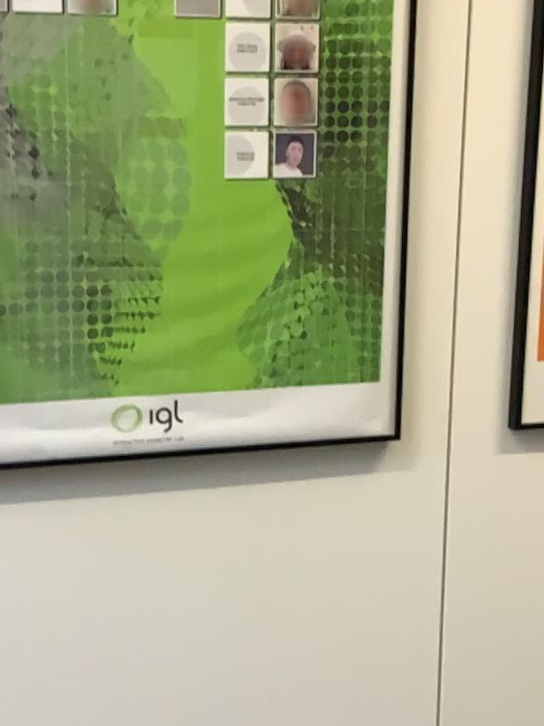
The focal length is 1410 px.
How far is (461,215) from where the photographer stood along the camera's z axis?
2.47 m

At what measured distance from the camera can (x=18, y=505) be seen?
2.31 m

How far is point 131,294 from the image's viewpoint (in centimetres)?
228

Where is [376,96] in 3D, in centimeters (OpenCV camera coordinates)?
(17, -44, 234)

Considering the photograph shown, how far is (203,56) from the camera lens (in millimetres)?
2238

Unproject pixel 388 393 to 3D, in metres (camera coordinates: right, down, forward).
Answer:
(0.20, 0.05, 2.47)

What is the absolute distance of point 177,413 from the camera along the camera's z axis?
7.68 ft

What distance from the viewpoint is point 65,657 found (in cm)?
239

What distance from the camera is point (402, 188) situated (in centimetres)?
240

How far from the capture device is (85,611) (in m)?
2.39

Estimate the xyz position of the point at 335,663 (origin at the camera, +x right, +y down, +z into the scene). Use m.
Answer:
(0.12, 0.55, 2.56)

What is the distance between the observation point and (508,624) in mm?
2667
